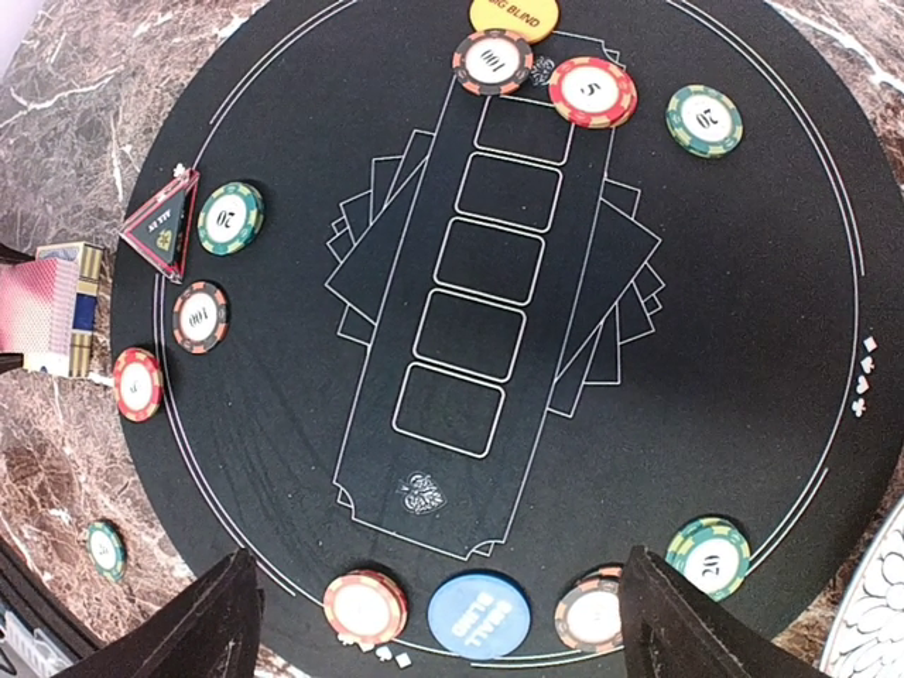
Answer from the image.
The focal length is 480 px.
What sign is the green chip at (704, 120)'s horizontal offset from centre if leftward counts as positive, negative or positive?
Negative.

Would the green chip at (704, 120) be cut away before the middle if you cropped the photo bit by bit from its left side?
No.

